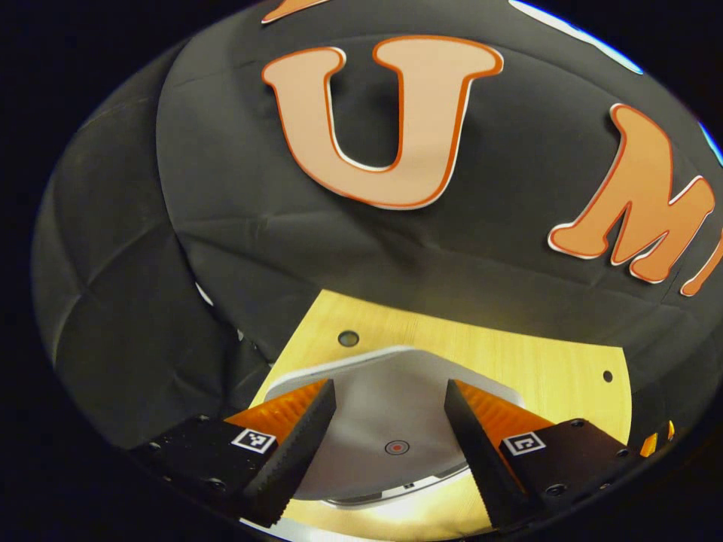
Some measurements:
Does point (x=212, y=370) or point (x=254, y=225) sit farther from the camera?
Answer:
Point (x=212, y=370).
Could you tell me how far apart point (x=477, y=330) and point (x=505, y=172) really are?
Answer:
Approx. 53.3 cm.
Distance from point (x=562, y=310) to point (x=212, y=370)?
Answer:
Approx. 110.6 cm.
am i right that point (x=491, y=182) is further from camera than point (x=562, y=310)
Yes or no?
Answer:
No.
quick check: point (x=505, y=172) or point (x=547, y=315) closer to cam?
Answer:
Point (x=505, y=172).
